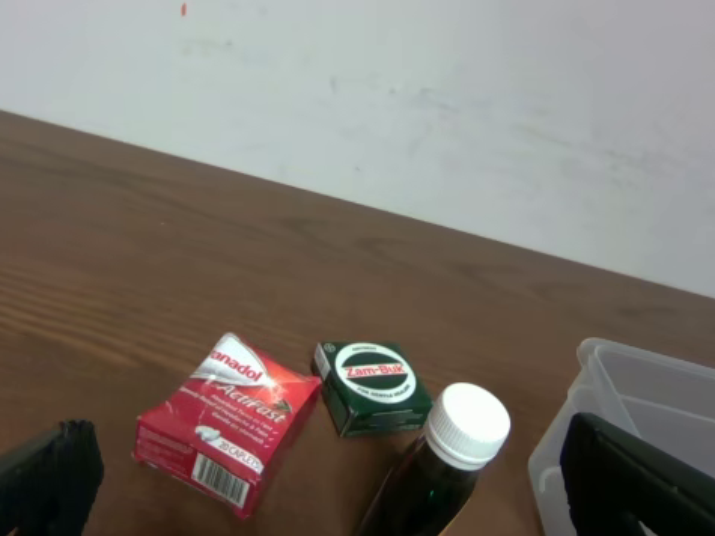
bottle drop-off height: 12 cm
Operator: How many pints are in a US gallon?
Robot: There are 8 pints in a US gallon.
Operator: dist the green tin at (371, 384) to the white cap at (470, 423), in cm? Reply in plain English.
Robot: Taking depth into account, the green tin at (371, 384) and the white cap at (470, 423) are 13.9 cm apart.
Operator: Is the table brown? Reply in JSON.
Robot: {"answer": "yes"}
Operator: Please report the distance between the lens and the green tin at (371, 384). Give it in cm. Reply in plain English.
Robot: Measured from the camera, the green tin at (371, 384) is 32.8 cm away.
Operator: Tell me if the white cap at (470, 423) is nearer to the camera than 46 cm. Reply YES or NO.
Robot: YES.
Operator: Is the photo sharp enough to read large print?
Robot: Yes, the larger lettering on the packaging is readable, though the image is a little soft.
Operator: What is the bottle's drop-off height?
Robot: 12 cm
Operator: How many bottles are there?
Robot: One bottle
